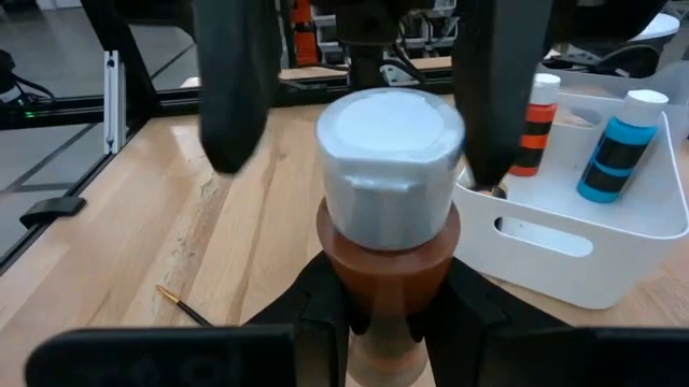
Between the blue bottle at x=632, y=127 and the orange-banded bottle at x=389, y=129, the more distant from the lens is the blue bottle.
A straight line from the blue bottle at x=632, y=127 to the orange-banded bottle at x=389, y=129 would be 323 mm long.
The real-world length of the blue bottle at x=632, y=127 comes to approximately 101 mm.
